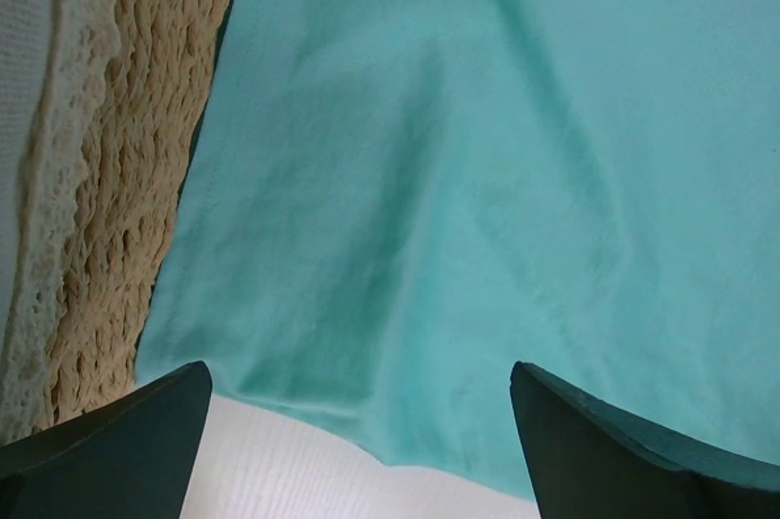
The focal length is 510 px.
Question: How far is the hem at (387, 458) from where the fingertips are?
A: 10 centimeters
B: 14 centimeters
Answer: B

